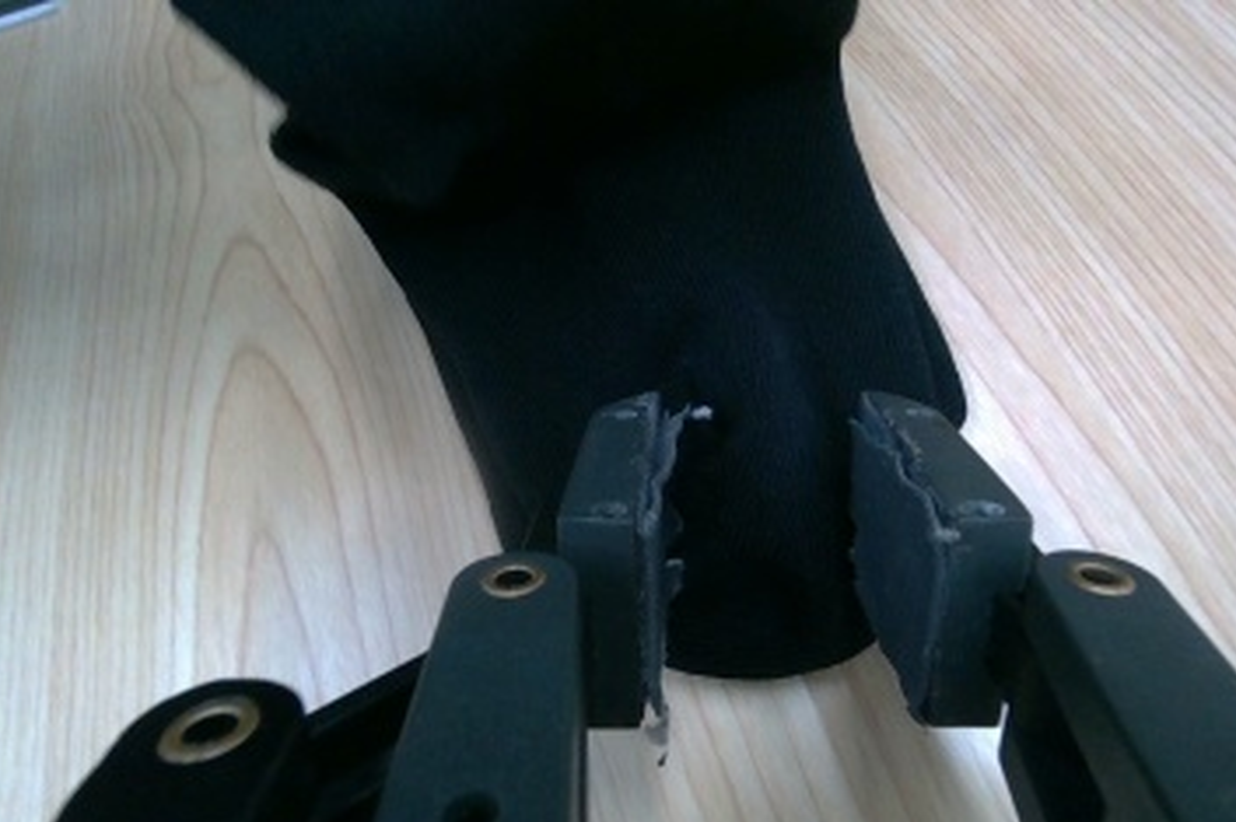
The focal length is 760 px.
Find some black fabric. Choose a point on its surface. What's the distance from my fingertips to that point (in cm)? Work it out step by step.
Where the fingertips would meet: pixel (759, 463), depth: about 11.2 cm
Black fabric: pixel (582, 155), depth: about 13.8 cm
Forward = object depth - fingertip depth = 13.8 - 11.2 = 2.6 cm
Right of the fingertips: about -3.0 cm
Down from the fingertips: about -5.4 cm
Distance = sqrt(forward^2 + right^2 + down^2) = sqrt(2.6^2 + (-3.0)^2 + (-5.4)^2) = 6.7 cm
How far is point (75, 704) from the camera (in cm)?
11.4
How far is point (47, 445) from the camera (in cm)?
13.6
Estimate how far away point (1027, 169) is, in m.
0.140
